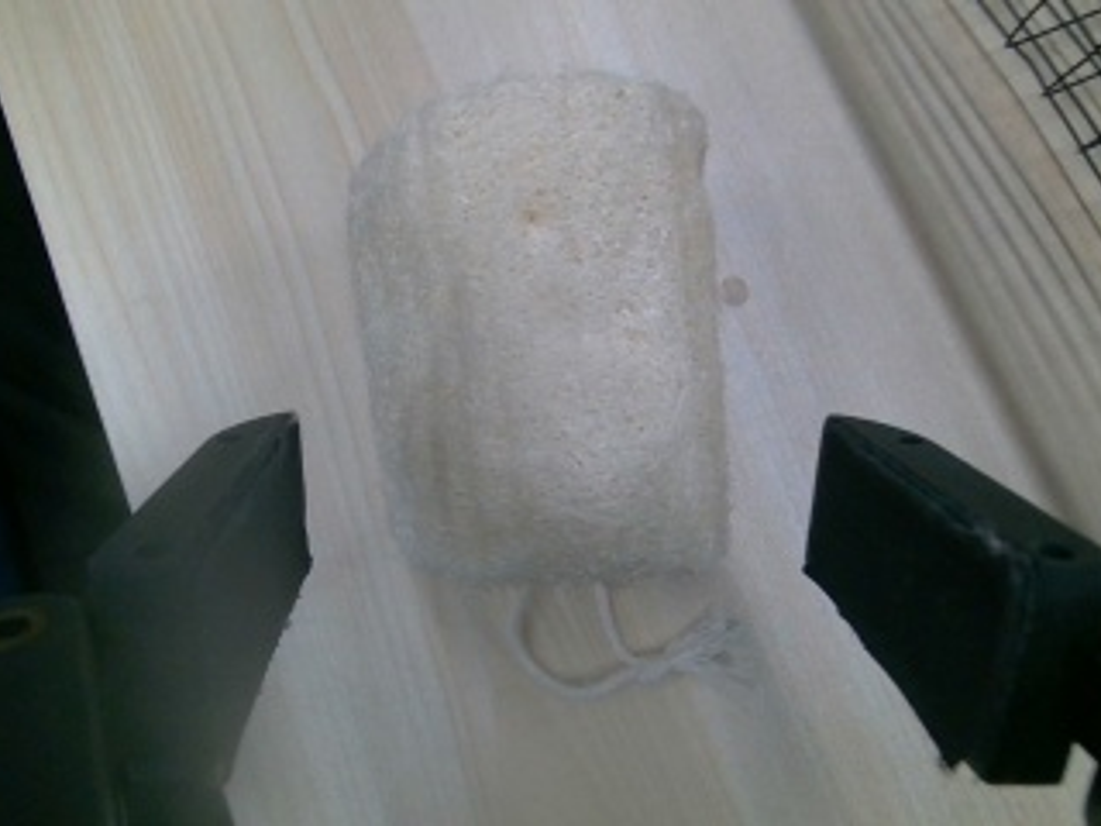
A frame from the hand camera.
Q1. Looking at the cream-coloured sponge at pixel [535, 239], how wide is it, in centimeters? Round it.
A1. My estimate is 6 cm.

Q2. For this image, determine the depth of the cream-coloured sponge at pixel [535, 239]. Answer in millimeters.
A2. It's about 111 mm away.

